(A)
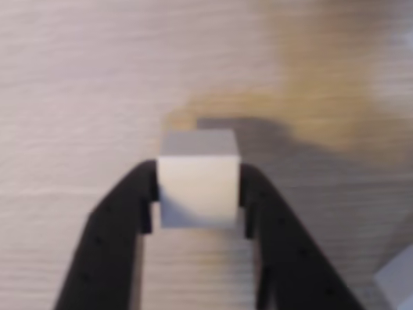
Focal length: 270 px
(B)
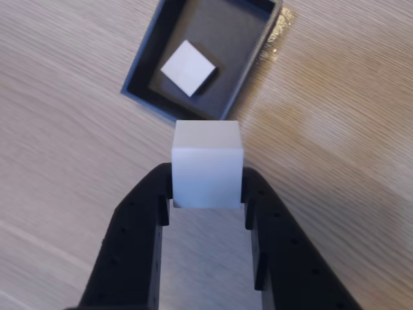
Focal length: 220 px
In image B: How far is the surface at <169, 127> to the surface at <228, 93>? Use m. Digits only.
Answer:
0.049
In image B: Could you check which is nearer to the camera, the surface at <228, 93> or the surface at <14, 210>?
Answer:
surface at <228, 93>
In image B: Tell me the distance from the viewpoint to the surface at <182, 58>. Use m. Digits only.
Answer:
0.151
